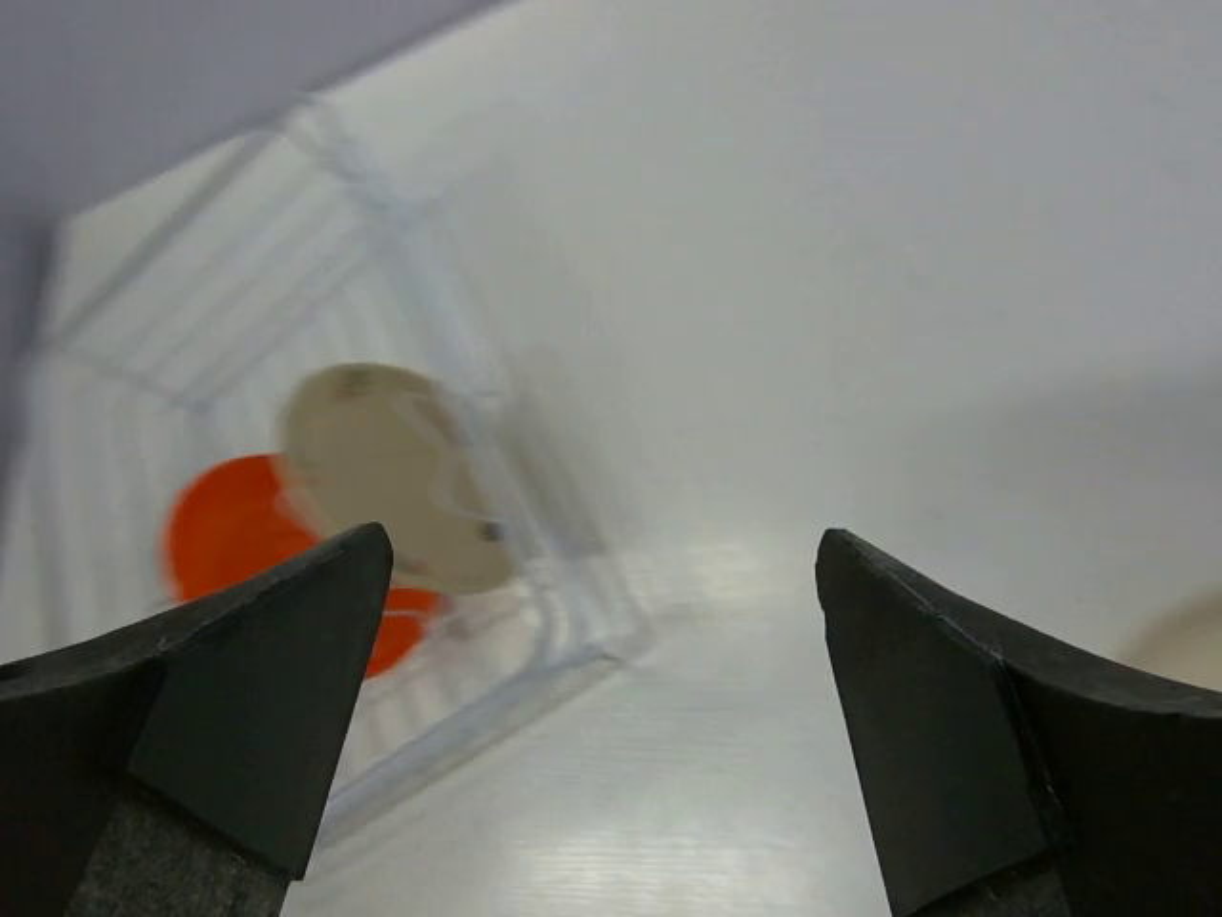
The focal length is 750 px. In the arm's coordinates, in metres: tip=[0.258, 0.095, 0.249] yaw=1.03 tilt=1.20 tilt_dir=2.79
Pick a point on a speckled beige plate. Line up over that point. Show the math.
Speckled beige plate: pixel (371, 449)
Going straight down, the gripper lands at: (844, 618)
Error right in the picture ≈ -0.208 m
Error up in the picture ≈ 0.083 m
Picture right, in the arm's axes = (cos(yaw), sin(yaw)) = (cos(1.03), sin(1.03)) = (0.515, 0.857)
Picture up, in the arm's axes = (-sin(yaw), cos(yaw)) = (-0.857, 0.515)
Move = error right × picture right + error up × picture up = -0.208 × (0.515, 0.857) + 0.083 × (-0.857, 0.515) = (-0.178, -0.136) m
New position = tip + move = (0.258, 0.095) + (-0.178, -0.136) = (0.080, -0.041) m
Length of the move = √((-0.178)² + (-0.136)²) = 0.224 m
Already lined up (within 0.02 m)? 0.224 ≥ 0.02, so no
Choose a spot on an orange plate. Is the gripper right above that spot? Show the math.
Orange plate: pixel (226, 533)
Going straight down, the gripper lands at: (844, 618)
Error right in the picture ≈ -0.287 m
Error up in the picture ≈ 0.042 m
Picture right, in the arm's axes = (cos(yaw), sin(yaw)) = (cos(1.03), sin(1.03)) = (0.515, 0.857)
Picture up, in the arm's axes = (-sin(yaw), cos(yaw)) = (-0.857, 0.515)
Move = error right × picture right + error up × picture up = -0.287 × (0.515, 0.857) + 0.042 × (-0.857, 0.515) = (-0.184, -0.224) m
New position = tip + move = (0.258, 0.095) + (-0.184, -0.224) = (0.074, -0.129) m
Length of the move = √((-0.184)² + (-0.224)²) = 0.290 m
Lined up (within 0.02 m)? 0.290 ≥ 0.02, so no
